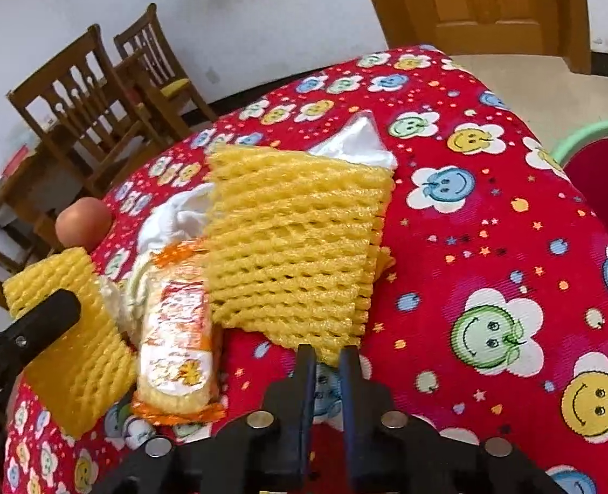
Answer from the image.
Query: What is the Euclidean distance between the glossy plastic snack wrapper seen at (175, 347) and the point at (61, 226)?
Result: Around 32.0 cm.
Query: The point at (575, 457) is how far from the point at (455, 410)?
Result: Straight line: 5.1 cm.
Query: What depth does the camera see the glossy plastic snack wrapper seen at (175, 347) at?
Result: 14.5 cm.
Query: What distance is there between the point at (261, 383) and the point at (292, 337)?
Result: Close to 3.0 cm.
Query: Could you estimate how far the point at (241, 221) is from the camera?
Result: It's about 13.9 cm away.
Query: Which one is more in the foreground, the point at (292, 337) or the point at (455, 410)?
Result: The point at (455, 410) is closer to the camera.
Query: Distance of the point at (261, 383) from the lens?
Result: Approximately 14.4 cm.
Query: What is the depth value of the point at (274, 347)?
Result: Around 15.3 cm.
